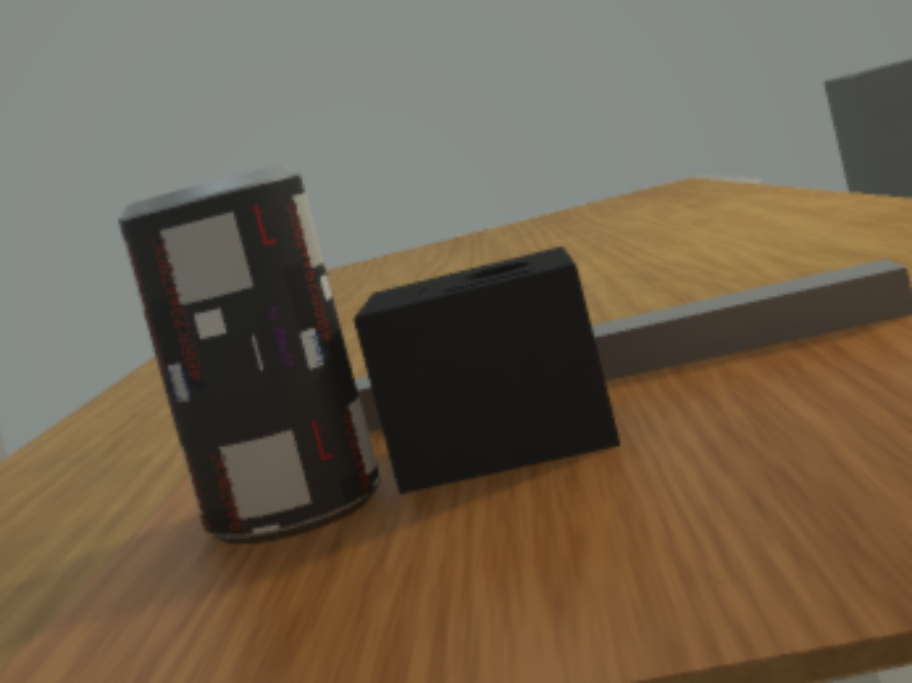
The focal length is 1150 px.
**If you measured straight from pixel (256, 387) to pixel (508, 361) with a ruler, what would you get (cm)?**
8.7

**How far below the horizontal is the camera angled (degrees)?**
9

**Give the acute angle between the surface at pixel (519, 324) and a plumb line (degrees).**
0

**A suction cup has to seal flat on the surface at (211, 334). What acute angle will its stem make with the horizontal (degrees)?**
0

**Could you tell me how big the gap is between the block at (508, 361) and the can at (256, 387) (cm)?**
0.7

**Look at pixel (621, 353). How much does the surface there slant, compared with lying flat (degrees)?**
90

